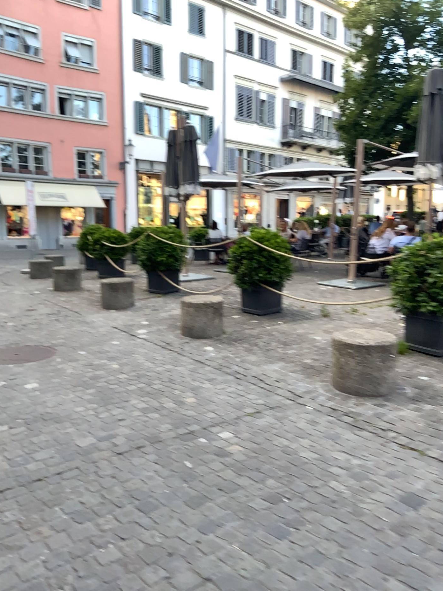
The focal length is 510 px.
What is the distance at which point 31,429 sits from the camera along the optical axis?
10.4 feet

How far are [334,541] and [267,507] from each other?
0.35m

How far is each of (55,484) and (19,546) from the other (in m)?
0.47

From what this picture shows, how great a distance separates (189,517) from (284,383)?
2047 mm

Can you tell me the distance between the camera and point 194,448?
9.69 feet

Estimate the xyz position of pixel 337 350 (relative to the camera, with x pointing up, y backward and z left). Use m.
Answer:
(-0.42, -3.91, -0.88)

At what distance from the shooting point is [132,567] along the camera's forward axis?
1.94 meters

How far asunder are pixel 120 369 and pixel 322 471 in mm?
2294

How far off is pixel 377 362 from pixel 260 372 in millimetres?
1081

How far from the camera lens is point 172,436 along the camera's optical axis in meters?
3.11

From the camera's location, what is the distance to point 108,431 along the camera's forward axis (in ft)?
10.3

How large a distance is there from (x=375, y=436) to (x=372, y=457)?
1.04 ft

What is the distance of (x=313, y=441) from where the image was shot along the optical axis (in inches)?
121

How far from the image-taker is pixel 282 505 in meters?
2.36

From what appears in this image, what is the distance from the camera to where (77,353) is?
4.99 meters

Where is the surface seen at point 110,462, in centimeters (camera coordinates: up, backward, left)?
(-90, -276, 60)

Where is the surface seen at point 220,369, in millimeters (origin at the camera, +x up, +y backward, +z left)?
(-667, -4574, 11)

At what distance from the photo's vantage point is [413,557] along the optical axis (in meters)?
2.01
